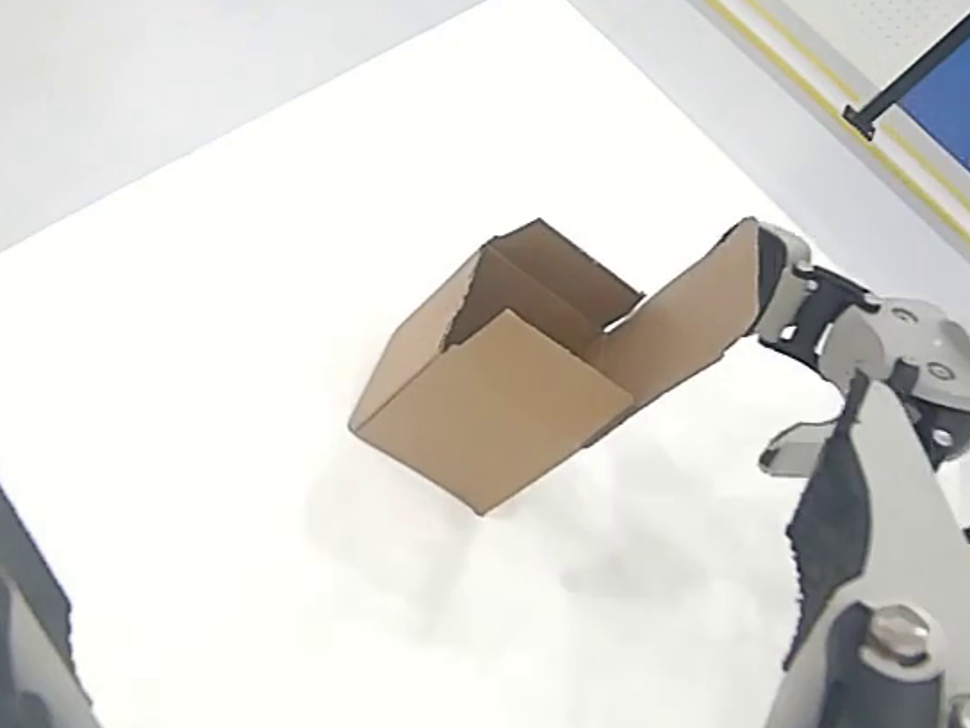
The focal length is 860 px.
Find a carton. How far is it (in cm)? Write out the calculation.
Position in the image: (500, 391)
Endpoints: (495, 238), (620, 425)
Size in the image = √((620 - 495)² + (425 - 238)²) = 225 px
True size ≈ 10.4 cm
Distance = focal length × true size / size in the image = 860 × 10.4 / 225 = 39.8 cm
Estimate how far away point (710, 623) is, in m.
0.48
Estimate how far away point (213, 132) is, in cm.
139.7
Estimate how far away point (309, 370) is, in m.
0.42
